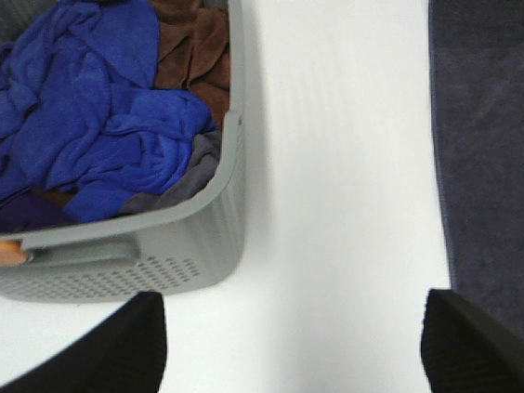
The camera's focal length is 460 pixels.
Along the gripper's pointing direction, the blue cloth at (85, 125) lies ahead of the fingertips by 33 cm.
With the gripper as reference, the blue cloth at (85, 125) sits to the left.
